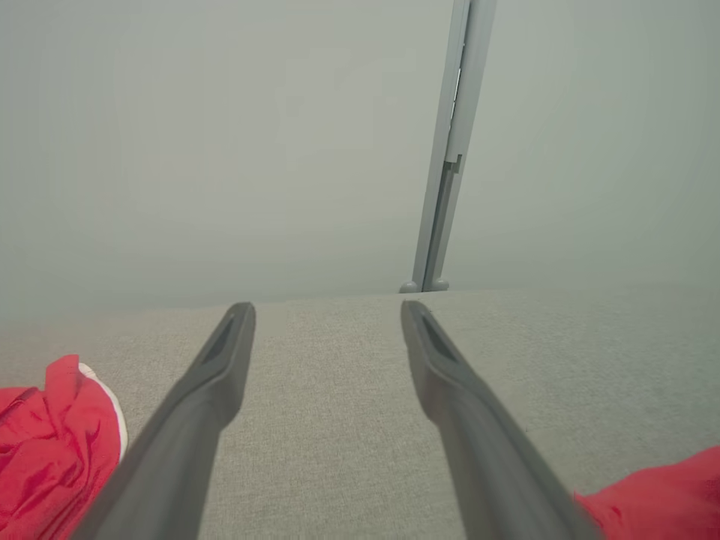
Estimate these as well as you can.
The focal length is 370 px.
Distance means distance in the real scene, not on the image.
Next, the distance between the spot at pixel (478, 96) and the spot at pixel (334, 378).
58.2 centimeters.
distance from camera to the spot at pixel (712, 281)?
103.8 centimeters.
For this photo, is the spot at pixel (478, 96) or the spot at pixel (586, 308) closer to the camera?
The spot at pixel (586, 308).
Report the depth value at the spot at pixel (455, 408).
7.2 centimeters.
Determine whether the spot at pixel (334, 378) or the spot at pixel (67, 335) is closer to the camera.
The spot at pixel (334, 378).
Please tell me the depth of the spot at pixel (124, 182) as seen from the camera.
55.5 centimeters.
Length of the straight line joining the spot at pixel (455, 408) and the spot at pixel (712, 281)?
135.4 centimeters.
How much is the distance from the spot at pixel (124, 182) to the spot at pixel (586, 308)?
67.4 centimeters.
